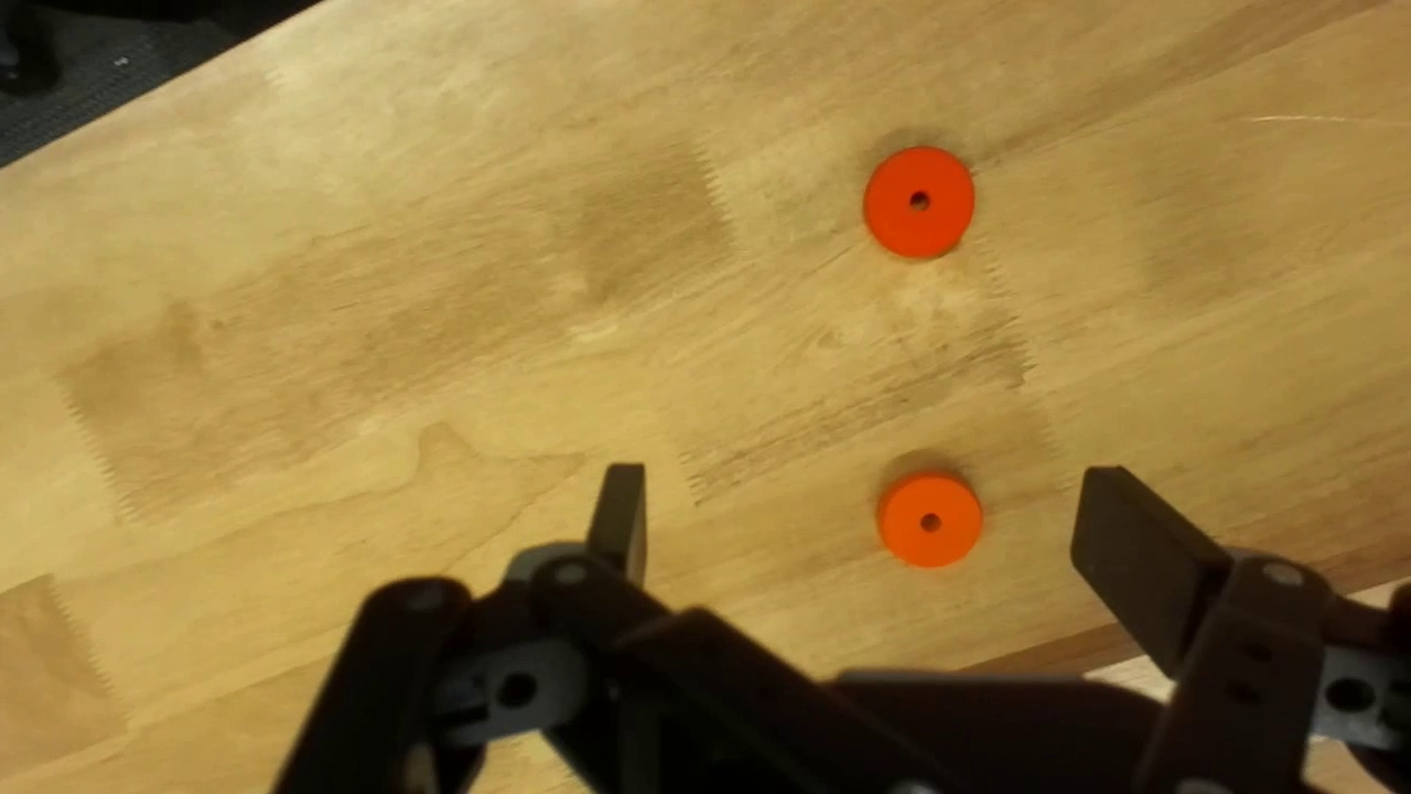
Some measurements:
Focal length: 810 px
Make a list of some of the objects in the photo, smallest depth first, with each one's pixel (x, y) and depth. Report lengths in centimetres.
1. orange round disc: [918, 202]; 28.0 cm
2. orange round disc: [928, 519]; 29.6 cm

